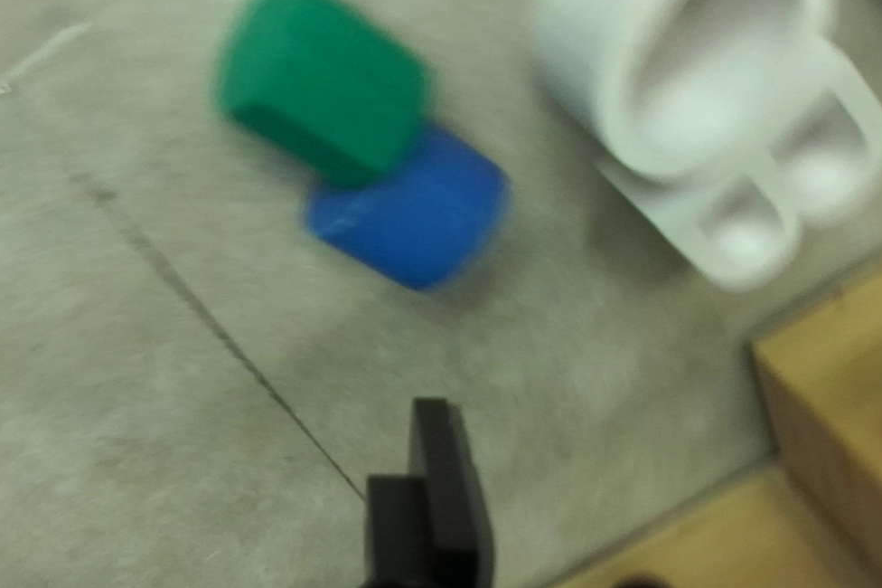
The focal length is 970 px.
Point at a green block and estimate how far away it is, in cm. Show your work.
Location: (324, 84)
Opposite edges: (238, 26), (416, 140)
Apparent size = √((416 − 238)² + (140 − 26)²) = 211 px
Real size ≈ 5.2 cm
Depth = focal length × real size / apparent size = 970 × 5.2 / 211 = 23.9 cm
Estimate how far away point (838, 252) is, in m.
0.360
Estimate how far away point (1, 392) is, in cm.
30.3
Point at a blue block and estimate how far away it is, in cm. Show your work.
Location: (408, 223)
Opposite edges: (369, 265), (451, 134)
Apparent size = √((451 − 369)² + (265 − 134)²) = 155 px
Real size ≈ 4.2 cm
Depth = focal length × real size / apparent size = 970 × 4.2 / 155 = 26.3 cm
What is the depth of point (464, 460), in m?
0.129
